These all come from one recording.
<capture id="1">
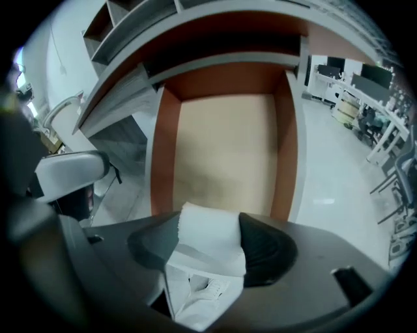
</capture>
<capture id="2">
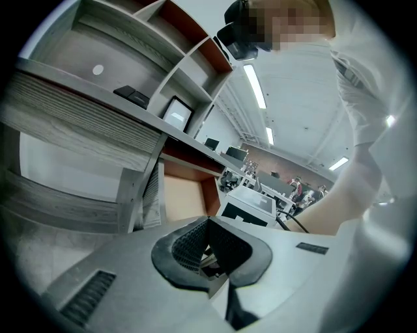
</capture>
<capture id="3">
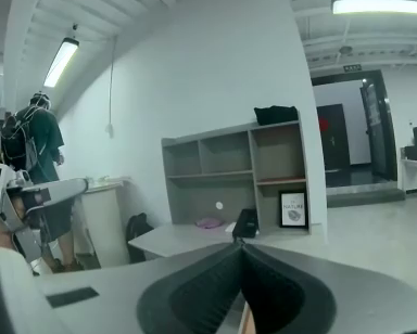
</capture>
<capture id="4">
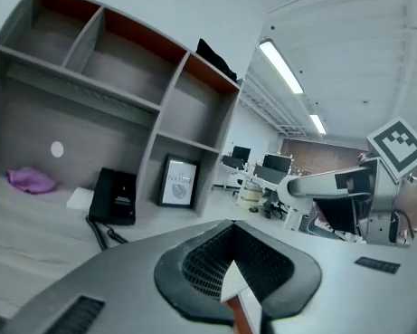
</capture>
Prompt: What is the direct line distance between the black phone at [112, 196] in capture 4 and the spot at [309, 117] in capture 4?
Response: 4270 millimeters or so.

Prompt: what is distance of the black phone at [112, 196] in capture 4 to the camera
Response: Somewhere near 364 millimeters.

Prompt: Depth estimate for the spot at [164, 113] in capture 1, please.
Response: I'd estimate 138 millimeters.

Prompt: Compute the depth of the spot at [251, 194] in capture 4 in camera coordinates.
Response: The depth is 2897 millimeters.

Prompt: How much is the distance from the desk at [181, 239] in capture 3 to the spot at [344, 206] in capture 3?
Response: Somewhere around 3130 millimeters.

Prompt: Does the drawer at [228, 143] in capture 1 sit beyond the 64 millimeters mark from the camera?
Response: yes

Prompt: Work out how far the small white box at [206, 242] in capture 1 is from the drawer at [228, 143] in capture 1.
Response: Approximately 131 millimeters.

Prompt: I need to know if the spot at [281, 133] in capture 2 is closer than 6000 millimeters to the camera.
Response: yes

